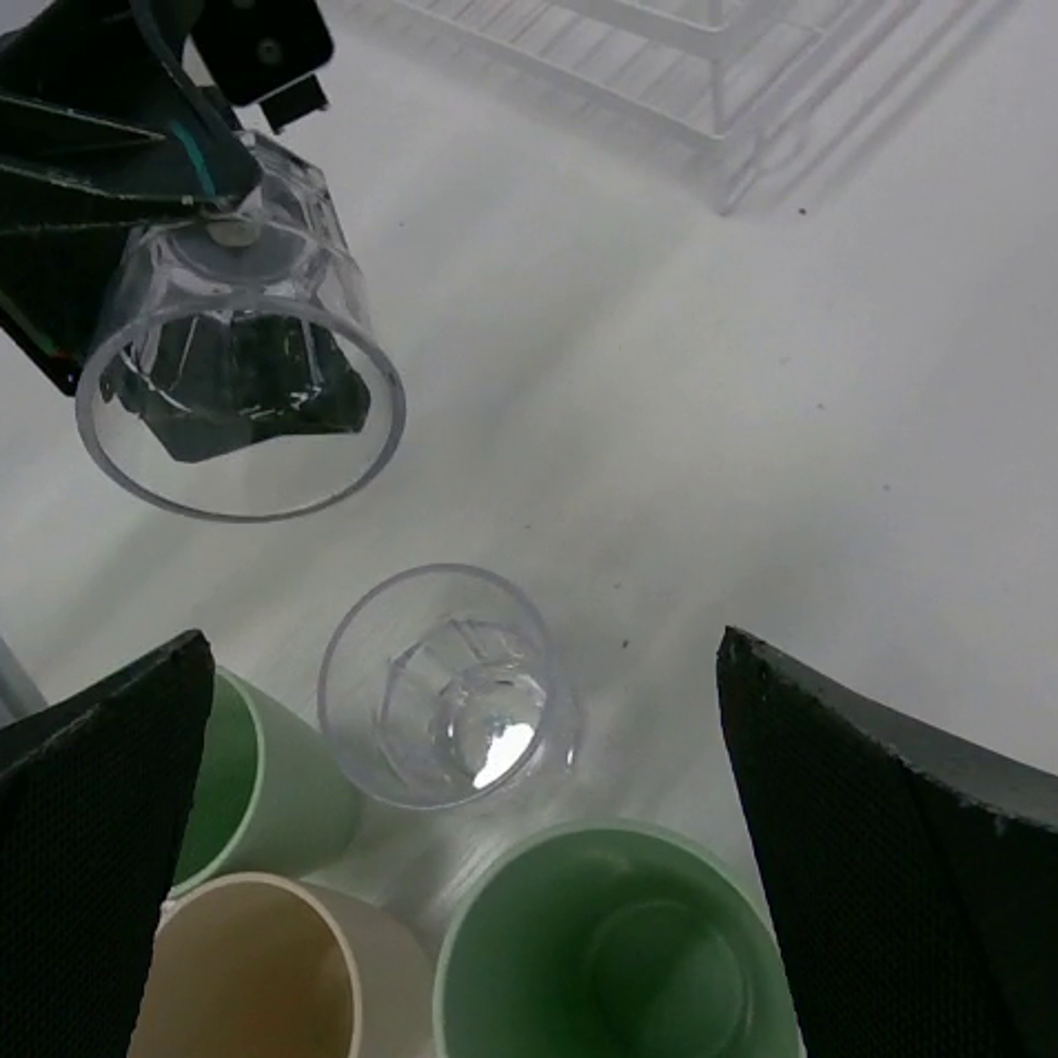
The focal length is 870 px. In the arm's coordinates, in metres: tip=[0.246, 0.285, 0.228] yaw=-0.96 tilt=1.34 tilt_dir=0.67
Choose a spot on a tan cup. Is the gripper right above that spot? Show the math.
Tan cup: at (271, 970)
Spot straight below the gripper: (620, 827)
Gap right in the image ≈ -0.126 m
Gap up in the image ≈ -0.047 m
Image right, in the arm's axes = (cos(yaw), sin(yaw)) = (cos(-0.96), sin(-0.96)) = (0.574, -0.819)
Image up, in the arm's axes = (-sin(yaw), cos(yaw)) = (0.819, 0.574)
Move = gap right × image right + gap up × image up = -0.126 × (0.574, -0.819) + (-0.047) × (0.819, 0.574) = (-0.111, 0.076) m
Target = tip + move = (0.246, 0.285) + (-0.111, 0.076) = (0.135, 0.361) m
Distance to move = √((-0.111)² + 0.076²) = 0.135 m
Lined up (within 0.02 m)? 0.135 ≥ 0.02, so no
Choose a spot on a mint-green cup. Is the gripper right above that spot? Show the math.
Mint-green cup: at (606, 943)
Spot straight below the gripper: (620, 827)
Gap right in the image ≈ -0.009 m
Gap up in the image ≈ -0.040 m
Image right, in the arm's axes = (cos(yaw), sin(yaw)) = (cos(-0.96), sin(-0.96)) = (0.574, -0.819)
Image up, in the arm's axes = (-sin(yaw), cos(yaw)) = (0.819, 0.574)
Move = gap right × image right + gap up × image up = -0.009 × (0.574, -0.819) + (-0.040) × (0.819, 0.574) = (-0.038, -0.016) m
Target = tip + move = (0.246, 0.285) + (-0.038, -0.016) = (0.208, 0.269) m
Distance to move = √((-0.038)² + (-0.016)²) = 0.041 m
Lined up (within 0.02 m)? 0.041 ≥ 0.02, so no
